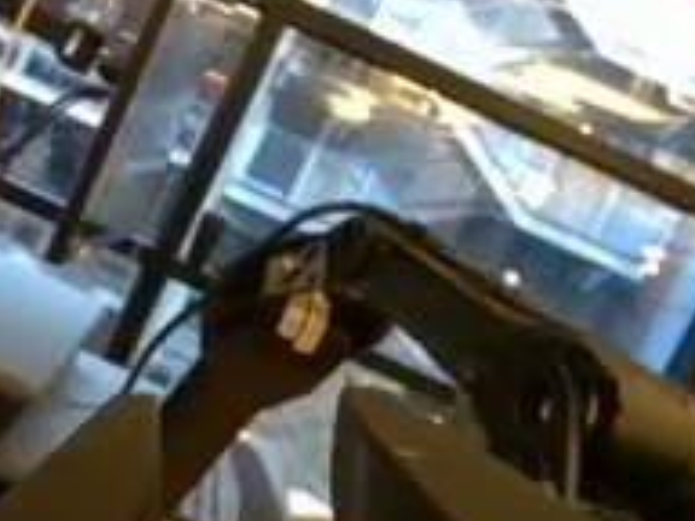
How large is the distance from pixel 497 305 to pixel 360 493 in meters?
0.467

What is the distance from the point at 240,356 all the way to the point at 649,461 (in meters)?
0.267

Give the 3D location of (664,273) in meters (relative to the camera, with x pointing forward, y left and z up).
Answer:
(3.808, -0.934, -0.037)

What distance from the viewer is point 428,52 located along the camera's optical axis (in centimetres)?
362.1

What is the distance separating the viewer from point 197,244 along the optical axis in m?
3.448

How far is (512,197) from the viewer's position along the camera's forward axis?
12.178 feet

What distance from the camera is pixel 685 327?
3841 millimetres

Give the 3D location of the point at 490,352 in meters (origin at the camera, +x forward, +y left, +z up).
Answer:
(0.521, -0.058, -0.039)

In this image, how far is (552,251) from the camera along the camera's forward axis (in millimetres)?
3750

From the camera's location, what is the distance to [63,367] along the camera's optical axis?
50.56 inches

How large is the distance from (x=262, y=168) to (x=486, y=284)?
10.046ft

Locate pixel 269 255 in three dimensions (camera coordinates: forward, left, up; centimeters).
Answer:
(67.2, 4.6, 0.3)

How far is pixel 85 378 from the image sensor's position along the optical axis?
1.521 m

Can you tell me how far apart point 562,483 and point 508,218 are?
10.800 ft

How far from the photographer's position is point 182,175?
3500 mm

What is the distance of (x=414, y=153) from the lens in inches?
143.78

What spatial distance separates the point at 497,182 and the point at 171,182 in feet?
3.240
